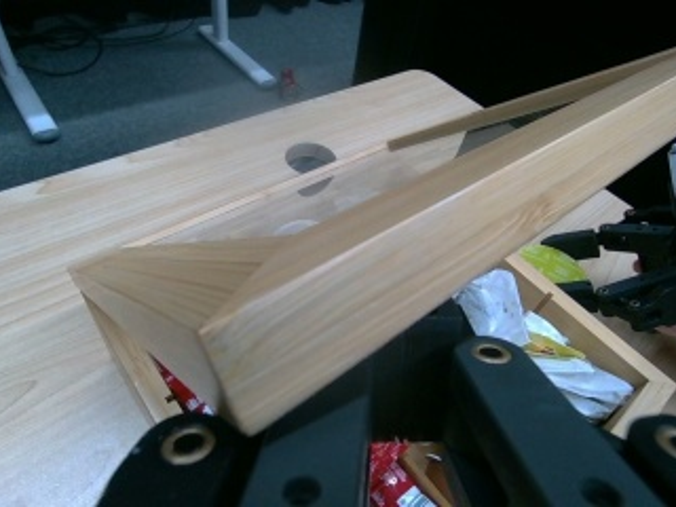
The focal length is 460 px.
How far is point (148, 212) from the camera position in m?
0.370

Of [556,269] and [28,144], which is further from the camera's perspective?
[28,144]

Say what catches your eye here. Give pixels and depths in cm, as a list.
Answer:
- lid [442, 231]: 7.1 cm

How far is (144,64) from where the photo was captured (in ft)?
5.505

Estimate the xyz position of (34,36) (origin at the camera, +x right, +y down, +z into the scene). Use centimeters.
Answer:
(-111.9, -80.0, 168.6)

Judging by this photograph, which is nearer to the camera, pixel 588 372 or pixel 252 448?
pixel 252 448

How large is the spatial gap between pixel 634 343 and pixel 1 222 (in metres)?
0.495

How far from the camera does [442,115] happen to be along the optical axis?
0.535 meters

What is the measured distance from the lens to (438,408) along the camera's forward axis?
0.270 feet

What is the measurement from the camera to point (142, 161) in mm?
407

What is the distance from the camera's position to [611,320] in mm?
369

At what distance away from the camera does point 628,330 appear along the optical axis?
36.4 centimetres

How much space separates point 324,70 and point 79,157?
98.4 centimetres

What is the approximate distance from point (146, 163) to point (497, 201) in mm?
389

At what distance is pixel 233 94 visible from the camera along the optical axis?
5.356 feet

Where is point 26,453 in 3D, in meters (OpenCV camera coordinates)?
(-0.168, 0.108, 0.246)

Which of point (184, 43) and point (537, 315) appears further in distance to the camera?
point (184, 43)
